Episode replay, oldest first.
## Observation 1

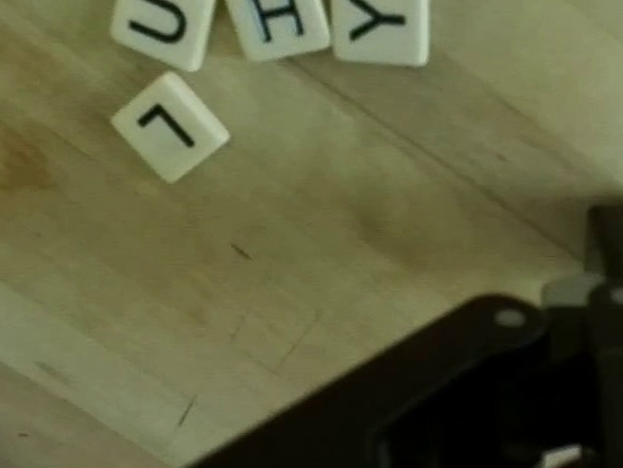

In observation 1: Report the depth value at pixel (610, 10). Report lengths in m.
0.15

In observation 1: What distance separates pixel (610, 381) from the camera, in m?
0.09

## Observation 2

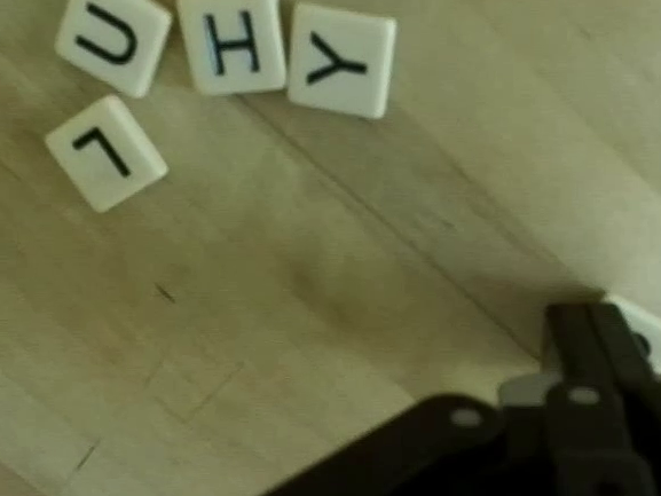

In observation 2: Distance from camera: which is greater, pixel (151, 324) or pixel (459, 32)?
pixel (151, 324)

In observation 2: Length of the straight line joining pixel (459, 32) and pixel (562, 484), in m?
0.09

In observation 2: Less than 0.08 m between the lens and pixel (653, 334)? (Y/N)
N

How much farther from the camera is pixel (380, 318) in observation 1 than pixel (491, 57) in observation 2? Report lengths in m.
0.04

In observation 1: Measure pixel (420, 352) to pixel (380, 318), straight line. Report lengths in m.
0.09

